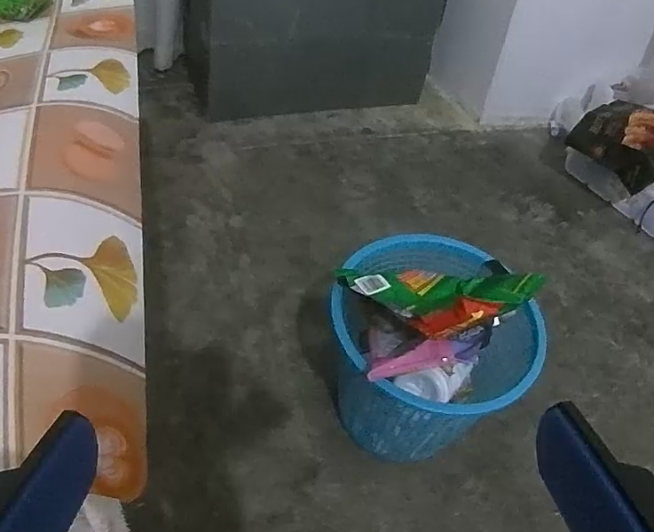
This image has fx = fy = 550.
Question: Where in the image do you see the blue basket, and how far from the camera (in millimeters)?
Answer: column 439, row 361, 508 millimeters

